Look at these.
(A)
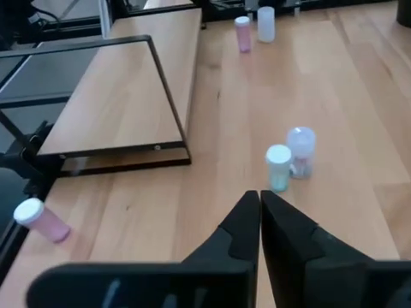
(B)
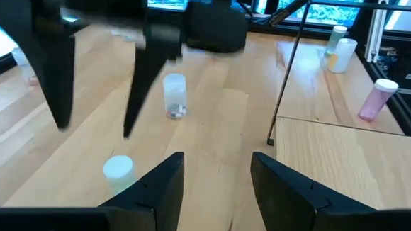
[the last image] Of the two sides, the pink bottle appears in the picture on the right.
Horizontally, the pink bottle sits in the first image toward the left.
